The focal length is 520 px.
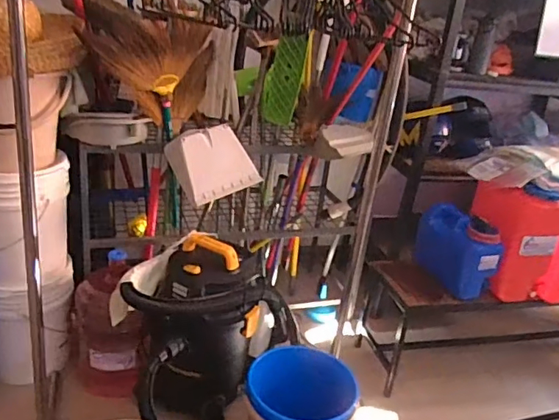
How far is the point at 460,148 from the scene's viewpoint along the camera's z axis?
240.5 cm

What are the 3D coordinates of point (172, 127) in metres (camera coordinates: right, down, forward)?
(-0.346, -0.265, 1.687)

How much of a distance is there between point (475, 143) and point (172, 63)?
1.48 m

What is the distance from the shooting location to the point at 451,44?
1928mm

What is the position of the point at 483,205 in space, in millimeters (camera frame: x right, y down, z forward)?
(732, -17, 1870)

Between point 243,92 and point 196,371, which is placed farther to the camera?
point 243,92

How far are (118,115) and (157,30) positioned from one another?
28.3 cm

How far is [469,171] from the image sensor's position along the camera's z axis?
1.94 meters

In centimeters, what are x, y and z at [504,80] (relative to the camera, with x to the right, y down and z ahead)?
(97.3, -55.9, 225.7)

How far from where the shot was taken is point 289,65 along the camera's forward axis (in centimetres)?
166.0

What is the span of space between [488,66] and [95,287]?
1719mm

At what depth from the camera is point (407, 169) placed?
216.0 centimetres

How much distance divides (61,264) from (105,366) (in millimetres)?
357

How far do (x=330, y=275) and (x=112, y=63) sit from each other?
4.395ft

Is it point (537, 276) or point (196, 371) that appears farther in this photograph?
point (537, 276)

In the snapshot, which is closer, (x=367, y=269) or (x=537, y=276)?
(x=537, y=276)

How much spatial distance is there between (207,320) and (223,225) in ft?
2.41

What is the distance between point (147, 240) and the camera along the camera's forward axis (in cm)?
181.3

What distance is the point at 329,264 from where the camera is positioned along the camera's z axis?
2.38 m

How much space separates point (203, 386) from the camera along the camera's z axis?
1.60m

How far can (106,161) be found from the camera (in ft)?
6.92

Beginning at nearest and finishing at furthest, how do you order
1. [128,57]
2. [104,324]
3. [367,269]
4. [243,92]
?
[128,57], [104,324], [243,92], [367,269]

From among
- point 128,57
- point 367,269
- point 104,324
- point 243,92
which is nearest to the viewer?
point 128,57
